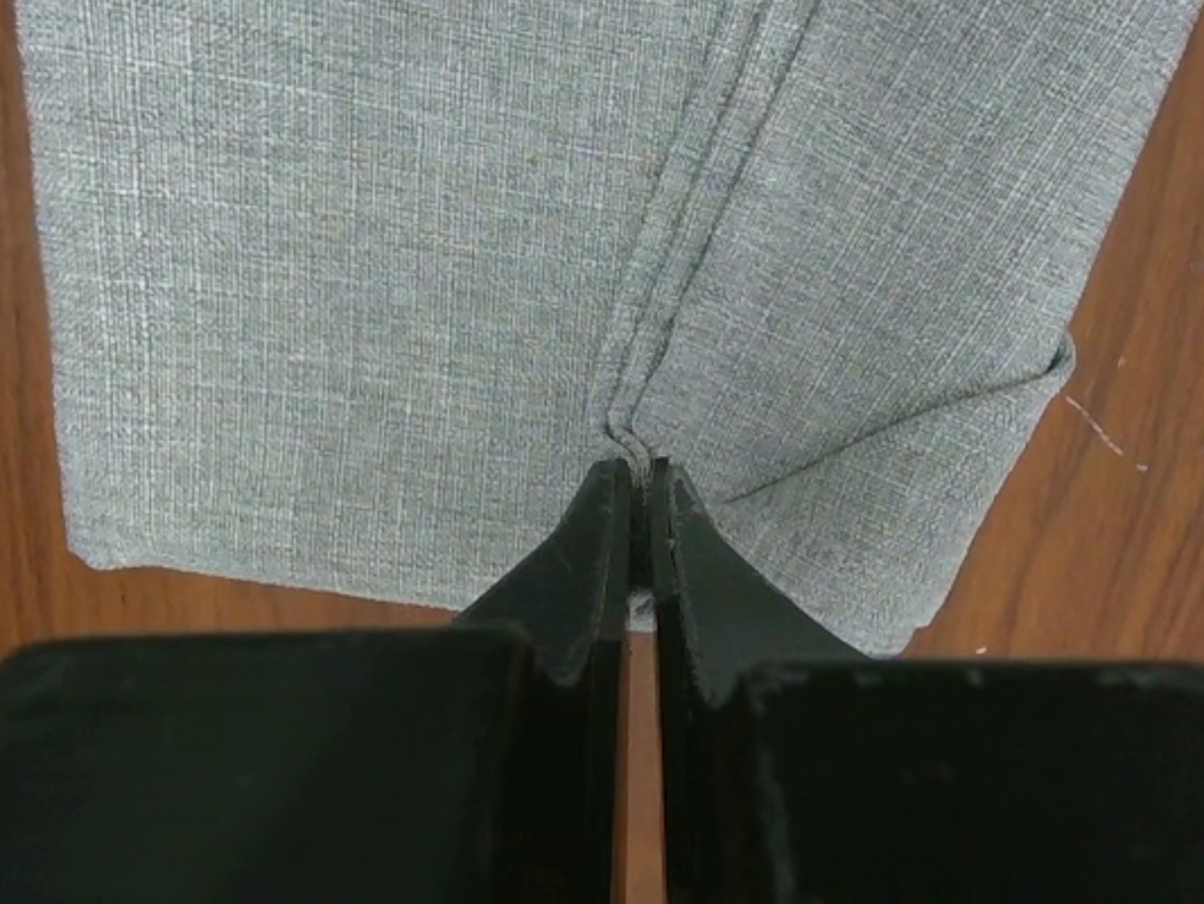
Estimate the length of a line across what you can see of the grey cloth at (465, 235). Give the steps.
Physical span ≈ 18.4 cm
Endpoints: (41, 235), (1098, 235)
Apparent span = 1098 − 41 = 1057 px
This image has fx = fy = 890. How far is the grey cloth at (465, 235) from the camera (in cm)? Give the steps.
Depth = focal length × physical span / apparent span = 890 × 18.4 / 1057 = 15.5 cm
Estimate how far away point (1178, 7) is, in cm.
13.7
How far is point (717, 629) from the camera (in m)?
0.079
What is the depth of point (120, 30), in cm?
14.4
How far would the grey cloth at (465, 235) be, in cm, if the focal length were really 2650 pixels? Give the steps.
Depth = focal length × physical span / apparent span = 2650 × 18.4 / 1057 = 46.1 cm
